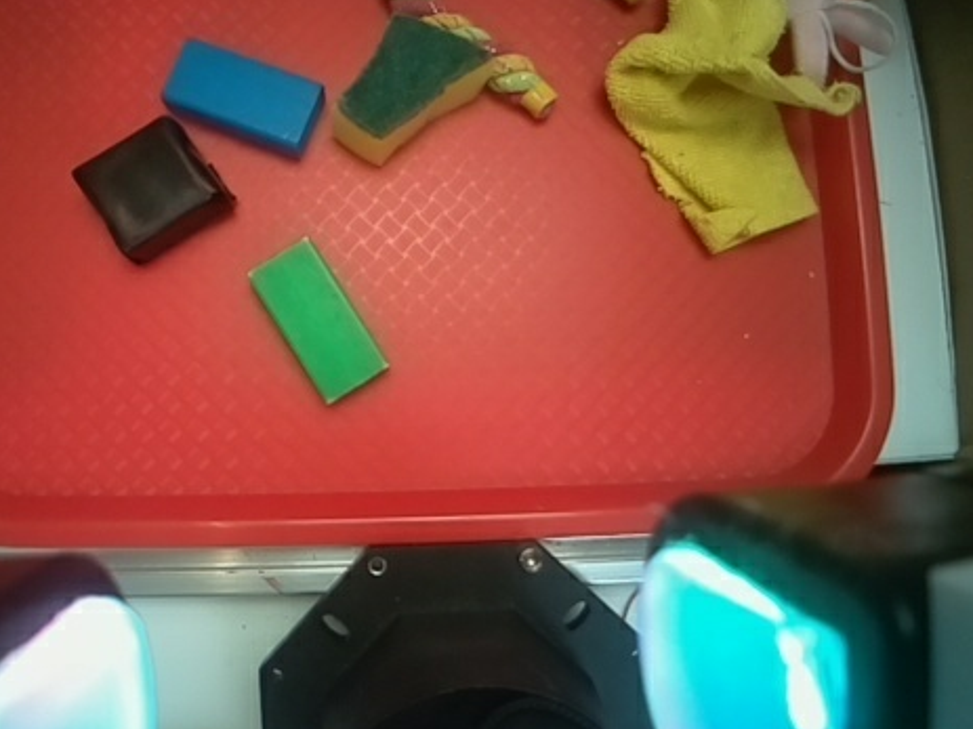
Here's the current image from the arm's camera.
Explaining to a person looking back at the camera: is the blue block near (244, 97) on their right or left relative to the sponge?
right
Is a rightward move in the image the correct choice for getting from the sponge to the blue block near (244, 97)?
no
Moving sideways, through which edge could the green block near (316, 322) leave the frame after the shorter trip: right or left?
left
